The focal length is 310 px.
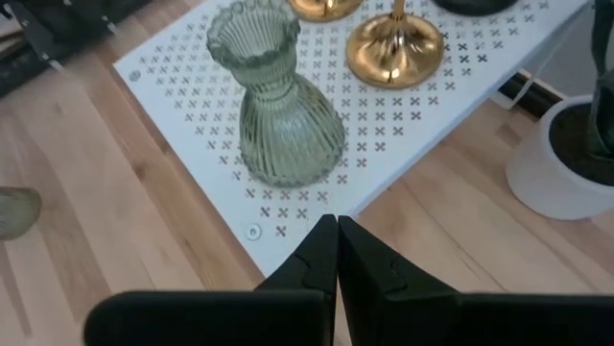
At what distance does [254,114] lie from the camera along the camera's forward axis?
16.1cm

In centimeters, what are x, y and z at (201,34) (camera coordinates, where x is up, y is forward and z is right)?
(11.8, 26.0, -8.9)

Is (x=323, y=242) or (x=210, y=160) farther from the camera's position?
(x=210, y=160)

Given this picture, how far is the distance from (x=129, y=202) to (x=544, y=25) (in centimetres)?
44.1

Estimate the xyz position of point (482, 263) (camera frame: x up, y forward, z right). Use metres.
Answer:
(-0.086, 0.302, 0.169)

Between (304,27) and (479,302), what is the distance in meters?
0.248

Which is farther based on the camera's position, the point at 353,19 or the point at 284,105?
the point at 353,19

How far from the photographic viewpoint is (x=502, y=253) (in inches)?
11.93

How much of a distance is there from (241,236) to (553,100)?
1.179ft

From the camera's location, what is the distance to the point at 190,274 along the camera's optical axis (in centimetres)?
34.0

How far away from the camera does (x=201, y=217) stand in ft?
1.198

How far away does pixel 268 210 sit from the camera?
0.189m

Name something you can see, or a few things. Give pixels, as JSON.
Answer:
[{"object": "glass holder", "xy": [278, 114]}]

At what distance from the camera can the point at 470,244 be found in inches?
12.22

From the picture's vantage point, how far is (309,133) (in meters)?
0.170

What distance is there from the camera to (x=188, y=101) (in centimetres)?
23.4

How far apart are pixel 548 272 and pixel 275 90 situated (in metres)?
0.310

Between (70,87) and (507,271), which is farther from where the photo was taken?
(70,87)
